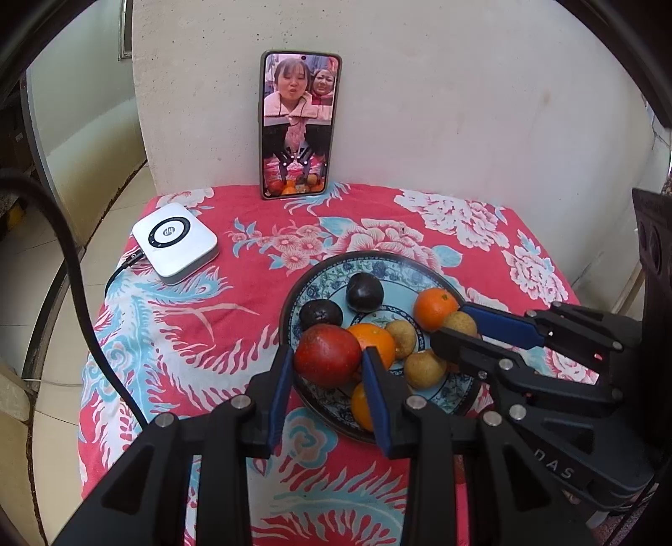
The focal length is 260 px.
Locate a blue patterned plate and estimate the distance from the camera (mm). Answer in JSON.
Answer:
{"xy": [380, 261], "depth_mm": 211}

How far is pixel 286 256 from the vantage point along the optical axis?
213mm

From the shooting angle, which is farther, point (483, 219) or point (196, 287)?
point (483, 219)

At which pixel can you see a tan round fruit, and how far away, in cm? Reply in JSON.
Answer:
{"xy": [461, 322], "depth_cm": 13.3}

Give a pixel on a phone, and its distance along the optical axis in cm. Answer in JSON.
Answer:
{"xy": [299, 124], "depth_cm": 21.4}

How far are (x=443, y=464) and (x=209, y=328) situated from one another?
6.25 inches

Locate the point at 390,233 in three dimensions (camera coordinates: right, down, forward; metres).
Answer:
(0.067, -0.055, 0.251)

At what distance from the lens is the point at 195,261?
0.606 feet

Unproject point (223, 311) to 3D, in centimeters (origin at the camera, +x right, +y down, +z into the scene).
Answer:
(-7.2, 1.7, 17.2)

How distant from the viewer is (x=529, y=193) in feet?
1.098

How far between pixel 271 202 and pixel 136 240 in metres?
0.147

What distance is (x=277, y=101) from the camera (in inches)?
7.45

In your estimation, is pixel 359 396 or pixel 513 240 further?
pixel 513 240

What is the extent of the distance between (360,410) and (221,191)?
0.261 metres

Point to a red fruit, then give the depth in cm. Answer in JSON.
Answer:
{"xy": [326, 351], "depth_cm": 11.1}

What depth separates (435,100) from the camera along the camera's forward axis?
0.713ft

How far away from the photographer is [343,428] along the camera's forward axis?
0.124 metres

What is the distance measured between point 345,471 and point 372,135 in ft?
1.014

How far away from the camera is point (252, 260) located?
207 mm

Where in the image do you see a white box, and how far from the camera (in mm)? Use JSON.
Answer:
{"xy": [175, 242], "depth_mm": 190}

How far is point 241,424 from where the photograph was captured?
2.76 inches

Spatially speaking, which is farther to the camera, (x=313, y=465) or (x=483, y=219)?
(x=483, y=219)
